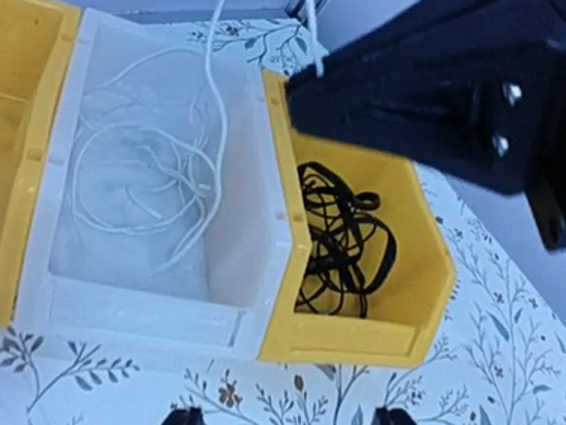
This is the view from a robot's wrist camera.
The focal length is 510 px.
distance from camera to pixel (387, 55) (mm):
136
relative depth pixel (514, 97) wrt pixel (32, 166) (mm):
-62
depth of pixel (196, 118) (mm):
330
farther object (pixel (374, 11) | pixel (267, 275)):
pixel (374, 11)
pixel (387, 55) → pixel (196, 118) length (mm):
213
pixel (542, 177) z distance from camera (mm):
145
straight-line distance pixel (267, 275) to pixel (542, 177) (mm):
139
